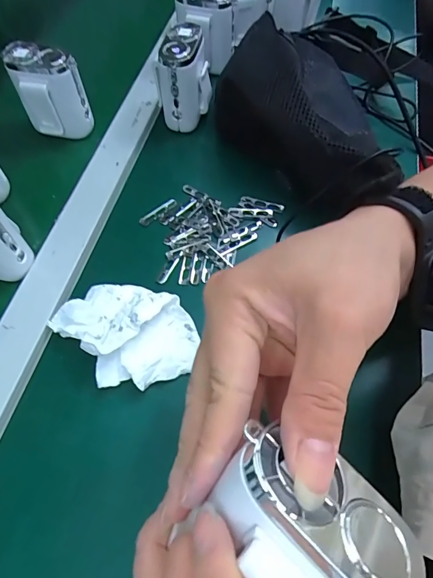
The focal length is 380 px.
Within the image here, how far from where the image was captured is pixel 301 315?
0.145m

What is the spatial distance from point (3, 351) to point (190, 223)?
194 millimetres

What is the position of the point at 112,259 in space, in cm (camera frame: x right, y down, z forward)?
(-9.7, -2.8, 35.6)

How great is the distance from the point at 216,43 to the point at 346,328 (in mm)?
444

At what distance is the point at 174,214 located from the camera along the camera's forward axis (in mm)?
376

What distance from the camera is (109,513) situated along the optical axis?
27.6 centimetres

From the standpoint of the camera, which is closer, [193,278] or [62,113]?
[193,278]

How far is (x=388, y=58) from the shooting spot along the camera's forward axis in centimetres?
45.8

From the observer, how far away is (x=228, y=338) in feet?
0.492

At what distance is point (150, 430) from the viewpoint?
304mm

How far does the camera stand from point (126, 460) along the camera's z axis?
294 millimetres

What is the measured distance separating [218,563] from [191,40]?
0.432 meters

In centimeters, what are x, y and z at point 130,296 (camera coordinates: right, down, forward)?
(-7.2, 0.6, 31.8)

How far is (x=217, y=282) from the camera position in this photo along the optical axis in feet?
0.528

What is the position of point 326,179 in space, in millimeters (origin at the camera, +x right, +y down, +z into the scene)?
(92, -92, 322)

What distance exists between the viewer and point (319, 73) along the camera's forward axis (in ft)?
1.238

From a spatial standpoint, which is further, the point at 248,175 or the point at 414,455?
the point at 248,175

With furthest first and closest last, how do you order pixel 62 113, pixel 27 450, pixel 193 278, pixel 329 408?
pixel 62 113 > pixel 193 278 > pixel 27 450 > pixel 329 408

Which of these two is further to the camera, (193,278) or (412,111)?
(412,111)

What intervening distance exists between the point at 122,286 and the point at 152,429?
0.119 meters

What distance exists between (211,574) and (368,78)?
0.489 meters

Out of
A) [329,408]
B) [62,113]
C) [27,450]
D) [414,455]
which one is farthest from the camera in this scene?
[62,113]

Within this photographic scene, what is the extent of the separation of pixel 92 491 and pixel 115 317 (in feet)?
0.422
